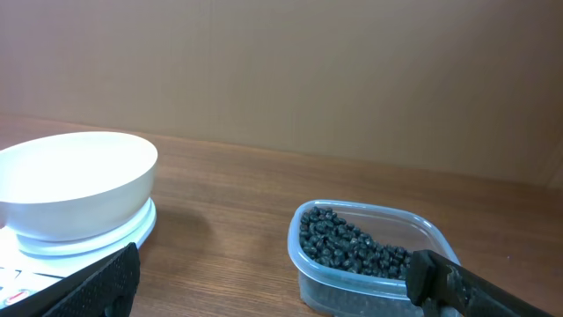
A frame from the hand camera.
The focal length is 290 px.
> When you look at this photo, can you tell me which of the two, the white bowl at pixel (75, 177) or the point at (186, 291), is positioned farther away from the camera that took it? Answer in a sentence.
Measured from the camera, the farther of the white bowl at pixel (75, 177) and the point at (186, 291) is the white bowl at pixel (75, 177).
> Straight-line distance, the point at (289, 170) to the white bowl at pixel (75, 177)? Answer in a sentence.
The direct distance between the point at (289, 170) and the white bowl at pixel (75, 177) works out to 34.4 cm.
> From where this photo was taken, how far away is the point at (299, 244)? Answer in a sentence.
The camera sees the point at (299, 244) at a depth of 26.7 cm.
